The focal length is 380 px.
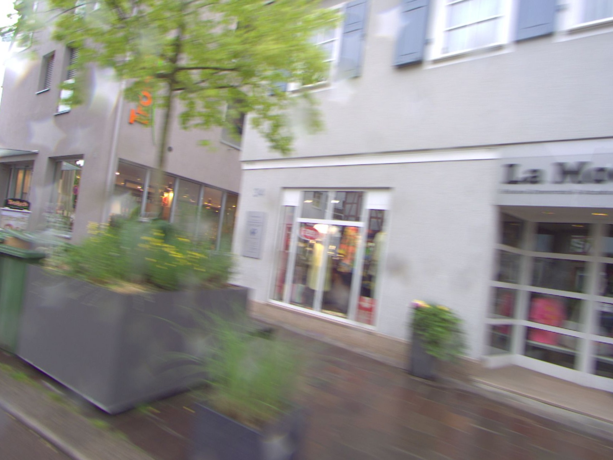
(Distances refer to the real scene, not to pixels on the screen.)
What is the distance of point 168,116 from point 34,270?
1.82m

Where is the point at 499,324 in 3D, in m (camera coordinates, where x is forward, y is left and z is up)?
(5.43, -2.73, -1.29)

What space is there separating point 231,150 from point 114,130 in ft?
14.6

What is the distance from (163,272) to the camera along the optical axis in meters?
3.05

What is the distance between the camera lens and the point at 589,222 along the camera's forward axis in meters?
5.44

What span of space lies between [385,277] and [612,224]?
3.08 meters

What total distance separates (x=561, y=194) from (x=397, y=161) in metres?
2.15

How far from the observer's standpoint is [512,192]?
16.0 feet

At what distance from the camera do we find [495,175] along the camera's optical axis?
5.05 m

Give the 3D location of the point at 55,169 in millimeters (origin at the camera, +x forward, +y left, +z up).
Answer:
(12463, 8465, 1952)

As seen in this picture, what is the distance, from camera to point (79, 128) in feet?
36.5

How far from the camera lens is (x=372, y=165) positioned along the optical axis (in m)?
6.16

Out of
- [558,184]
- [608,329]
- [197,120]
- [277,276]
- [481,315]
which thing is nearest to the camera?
[197,120]

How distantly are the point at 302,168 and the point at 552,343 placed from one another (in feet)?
15.8

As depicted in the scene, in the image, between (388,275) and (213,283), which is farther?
(388,275)

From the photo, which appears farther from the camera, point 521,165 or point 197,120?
point 521,165

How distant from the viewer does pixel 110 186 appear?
10.5 metres

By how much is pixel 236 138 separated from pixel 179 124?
2.61 ft

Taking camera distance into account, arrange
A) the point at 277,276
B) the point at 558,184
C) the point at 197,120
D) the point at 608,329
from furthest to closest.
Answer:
the point at 277,276 → the point at 608,329 → the point at 558,184 → the point at 197,120

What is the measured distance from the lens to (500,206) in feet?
16.3

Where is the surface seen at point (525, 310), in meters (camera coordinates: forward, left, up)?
(5.89, -3.34, -1.19)

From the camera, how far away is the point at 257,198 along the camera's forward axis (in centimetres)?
772

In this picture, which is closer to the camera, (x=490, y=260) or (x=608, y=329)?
(x=490, y=260)
